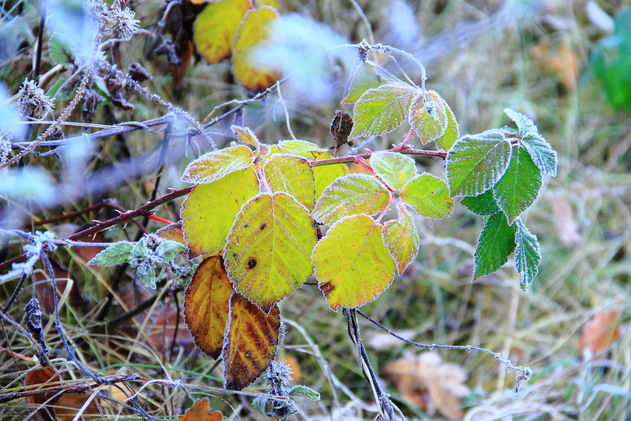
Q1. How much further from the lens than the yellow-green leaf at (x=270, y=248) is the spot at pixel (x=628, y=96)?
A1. ~35.2 centimeters

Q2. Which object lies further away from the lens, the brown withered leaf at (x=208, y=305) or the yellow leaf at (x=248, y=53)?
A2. the yellow leaf

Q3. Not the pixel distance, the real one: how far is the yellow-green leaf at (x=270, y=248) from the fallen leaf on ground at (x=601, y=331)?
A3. ~37.2 centimeters

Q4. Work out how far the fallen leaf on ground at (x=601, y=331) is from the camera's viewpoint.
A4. ~42.0 centimeters

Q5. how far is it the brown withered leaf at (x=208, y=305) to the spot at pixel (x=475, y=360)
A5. ~30.1 centimeters

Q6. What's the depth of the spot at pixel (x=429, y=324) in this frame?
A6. ~43.4 centimeters

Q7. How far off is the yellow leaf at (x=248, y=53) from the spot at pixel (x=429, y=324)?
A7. ~28.7 centimeters

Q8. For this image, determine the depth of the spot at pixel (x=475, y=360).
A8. ~42.2 centimeters

